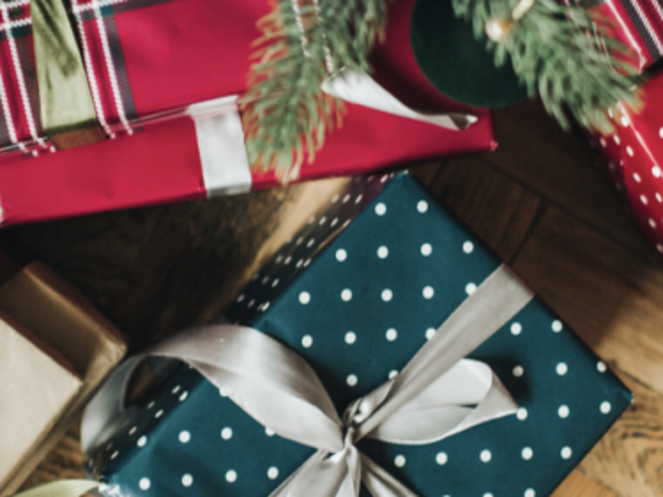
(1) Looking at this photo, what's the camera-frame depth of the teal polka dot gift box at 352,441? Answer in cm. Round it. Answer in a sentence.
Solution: Along the camera's viewing axis, the teal polka dot gift box at 352,441 is 64 cm out.
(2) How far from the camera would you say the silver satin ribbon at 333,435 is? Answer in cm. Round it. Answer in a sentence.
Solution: Seen from the camera, the silver satin ribbon at 333,435 lies at a depth of 64 cm.
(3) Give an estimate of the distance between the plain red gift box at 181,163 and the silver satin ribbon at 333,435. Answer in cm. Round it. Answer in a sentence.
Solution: distance from the plain red gift box at 181,163 to the silver satin ribbon at 333,435 is roughly 16 cm
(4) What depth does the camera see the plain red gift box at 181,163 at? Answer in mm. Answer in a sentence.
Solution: Looking through the camera, the plain red gift box at 181,163 is about 653 mm away.
